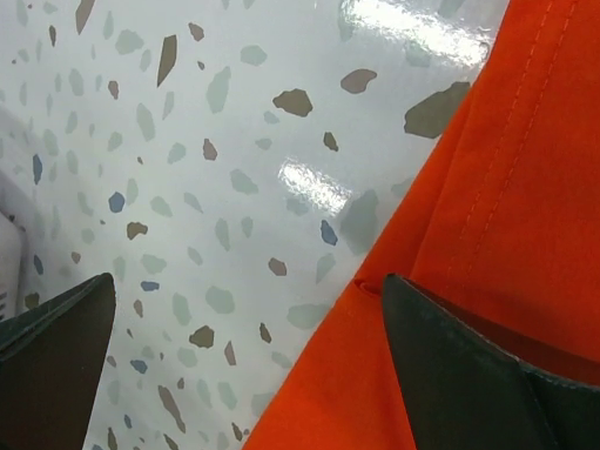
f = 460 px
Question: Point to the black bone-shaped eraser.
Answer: Not in frame

